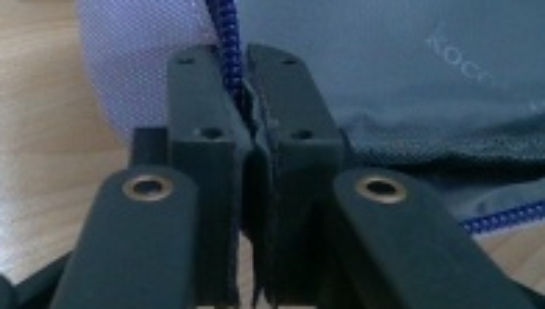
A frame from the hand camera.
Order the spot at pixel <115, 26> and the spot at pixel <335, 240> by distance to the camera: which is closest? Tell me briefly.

The spot at pixel <335, 240> is nearer.

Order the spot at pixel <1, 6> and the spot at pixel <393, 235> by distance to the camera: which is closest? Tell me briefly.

The spot at pixel <393, 235> is nearer.

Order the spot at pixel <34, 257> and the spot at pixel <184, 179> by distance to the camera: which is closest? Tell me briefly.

The spot at pixel <184, 179> is nearer.

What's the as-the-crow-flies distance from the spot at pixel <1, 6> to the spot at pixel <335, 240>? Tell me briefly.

The distance is about 173 mm.

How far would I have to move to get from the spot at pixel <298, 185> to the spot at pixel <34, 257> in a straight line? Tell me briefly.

120 mm

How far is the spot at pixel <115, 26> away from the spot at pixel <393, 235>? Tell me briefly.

About 85 mm apart.

